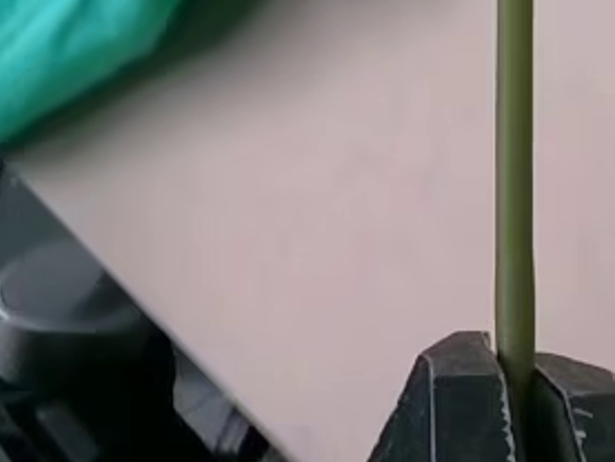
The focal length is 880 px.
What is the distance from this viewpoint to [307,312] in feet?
0.569

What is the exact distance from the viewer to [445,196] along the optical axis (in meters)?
0.152

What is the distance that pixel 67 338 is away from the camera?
43.7cm

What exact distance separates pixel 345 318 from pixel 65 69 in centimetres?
9.1

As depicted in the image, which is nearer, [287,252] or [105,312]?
[287,252]

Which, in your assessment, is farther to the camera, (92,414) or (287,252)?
(92,414)

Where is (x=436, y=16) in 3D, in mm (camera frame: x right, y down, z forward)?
(23, -38, 157)

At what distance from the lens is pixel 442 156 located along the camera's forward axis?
0.153 metres

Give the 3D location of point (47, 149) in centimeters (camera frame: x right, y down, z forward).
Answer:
(-6.8, -2.1, 25.0)

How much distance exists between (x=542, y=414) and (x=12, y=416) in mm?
349

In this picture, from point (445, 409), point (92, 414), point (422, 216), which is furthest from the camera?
point (92, 414)

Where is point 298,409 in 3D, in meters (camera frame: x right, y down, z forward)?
(-0.001, 0.035, 0.172)

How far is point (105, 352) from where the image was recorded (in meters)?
0.436

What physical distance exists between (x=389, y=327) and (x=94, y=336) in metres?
0.305

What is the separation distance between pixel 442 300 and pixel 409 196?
0.067 feet

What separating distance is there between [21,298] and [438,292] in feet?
1.151

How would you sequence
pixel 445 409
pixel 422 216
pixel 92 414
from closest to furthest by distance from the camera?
pixel 445 409 < pixel 422 216 < pixel 92 414

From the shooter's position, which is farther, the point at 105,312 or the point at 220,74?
the point at 105,312

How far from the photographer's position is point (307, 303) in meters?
0.174

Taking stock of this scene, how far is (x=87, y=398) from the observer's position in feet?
1.291

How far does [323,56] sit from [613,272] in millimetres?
76

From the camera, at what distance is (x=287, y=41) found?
184mm

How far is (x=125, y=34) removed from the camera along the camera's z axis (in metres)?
0.194
